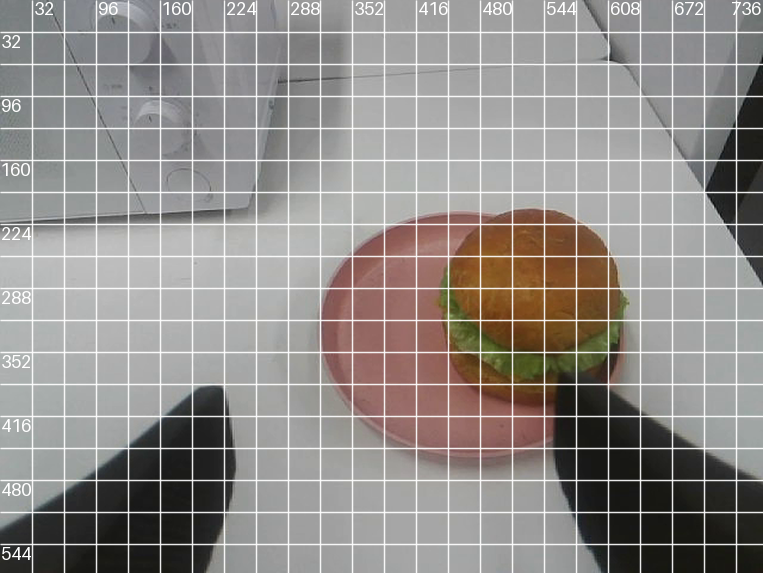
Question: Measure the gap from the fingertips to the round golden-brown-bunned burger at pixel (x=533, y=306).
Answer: Straight-line range from the fingertips to the round golden-brown-bunned burger at pixel (x=533, y=306): 23.4 centimetres.

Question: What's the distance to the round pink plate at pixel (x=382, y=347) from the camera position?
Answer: The estimated depth of the round pink plate at pixel (x=382, y=347) from the camera is 42.3 centimetres.

